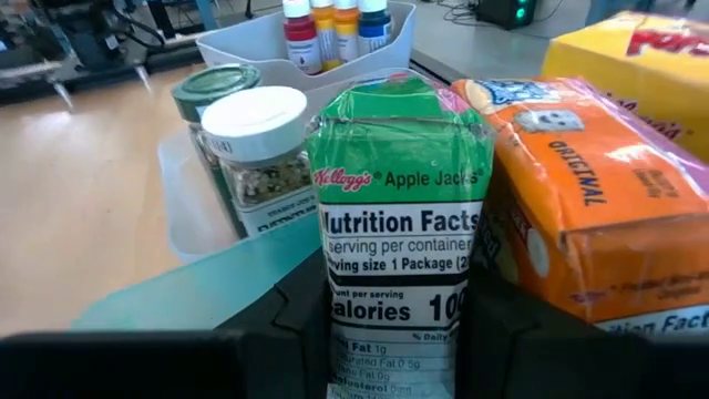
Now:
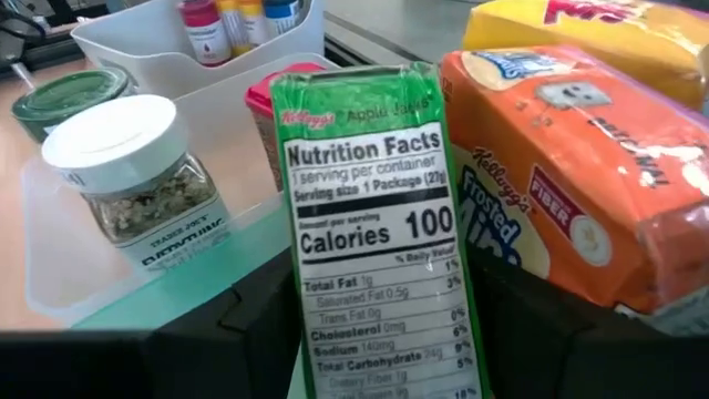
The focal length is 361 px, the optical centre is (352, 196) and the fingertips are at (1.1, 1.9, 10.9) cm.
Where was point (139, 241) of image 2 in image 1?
[259, 208]
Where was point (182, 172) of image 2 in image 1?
[301, 155]
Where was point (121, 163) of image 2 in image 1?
[263, 137]
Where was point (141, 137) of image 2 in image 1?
[277, 119]
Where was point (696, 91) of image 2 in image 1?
out of view
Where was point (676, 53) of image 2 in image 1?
out of view
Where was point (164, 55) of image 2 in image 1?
[274, 62]
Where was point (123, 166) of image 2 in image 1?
[259, 142]
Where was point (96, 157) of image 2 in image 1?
[245, 130]
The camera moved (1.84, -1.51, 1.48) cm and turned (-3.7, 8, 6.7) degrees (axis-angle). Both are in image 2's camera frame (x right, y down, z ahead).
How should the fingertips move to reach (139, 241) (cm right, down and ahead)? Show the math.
In image 1: (259, 208)
Lens distortion: small
With the camera's turn undone = (259, 208) rotated by (3.7, -8, -6.7) degrees = (204, 199)
Disparity in x = 204 - 139 = 65 px
Pixels from centre = 204 - 352 = -148 px
Depth = (focal length * move right - pixels from centre * move ahead) / disparity = (361 * 1.84 - (-148) * 1.48) / 65 = (664.24 - (-219.04)) / 65 = 883.28 / 65 = 13.6 cm
Right of the camera = (x - centre x) * depth / focal length = (139 - 352) * 13.6 / 361 = -8.0 cm
Down from the camera = (y - centre y) * depth / focal length = (241 - 196) * 13.6 / 361 = 1.7 cm
Offset = (right, down, depth) - fingertips = (-8.0, 1.7, 13.6) - (1.1, 1.9, 10.9) = (-9.1, -0.2, 2.7) cm
If I closed now, would that point be between the fingertips? no
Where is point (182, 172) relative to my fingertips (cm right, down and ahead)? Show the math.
In image 1: (301, 155)
Lens distortion: small
With the camera's turn undone = (301, 155) rotated by (3.7, -8, -6.7) degrees = (241, 139)
Disparity in x = 241 - 182 = 59 px
Pixels from centre = 241 - 352 = -111 px
Depth = (focal length * move right - pixels from centre * move ahead) / disparity = (361 * 1.84 - (-111) * 1.48) / 59 = (664.24 - (-164.28)) / 59 = 828.52 / 59 = 14.0 cm
Right of the camera = (x - centre x) * depth / focal length = (182 - 352) * 14.0 / 361 = -6.6 cm
Down from the camera = (y - centre y) * depth / focal length = (172 - 196) * 14.0 / 361 = -0.9 cm
Offset = (right, down, depth) - fingertips = (-6.6, -0.9, 14.0) - (1.1, 1.9, 10.9) = (-7.7, -2.8, 3.1) cm
If I closed now, would that point be between the fingertips? no
